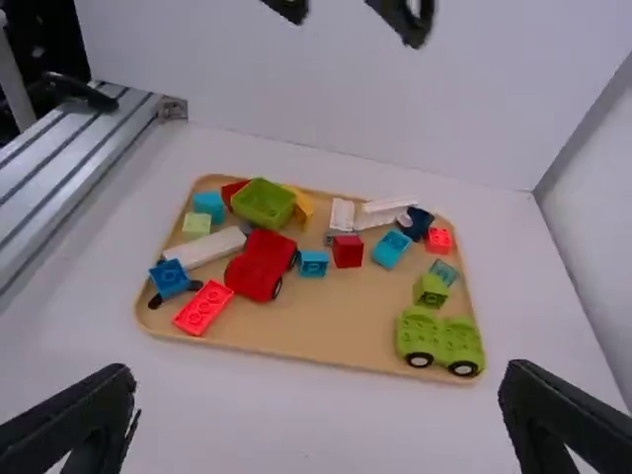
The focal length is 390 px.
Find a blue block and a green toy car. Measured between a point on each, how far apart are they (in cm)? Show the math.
Blue block: at (170, 276), depth ~ 40.8 cm
Green toy car: at (429, 340), depth ~ 40.9 cm
Offset in the image plane ~ 28.1 cm
Depth offset = 40.9 - 40.8 = 0.1 cm
Straight-line distance = sqrt(offset in the image plane**2 + depth offset**2) = sqrt(28.1**2 + 0.1**2) = 28.1 cm
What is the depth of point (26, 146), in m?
0.503
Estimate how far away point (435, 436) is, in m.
0.368
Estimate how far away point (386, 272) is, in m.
0.500
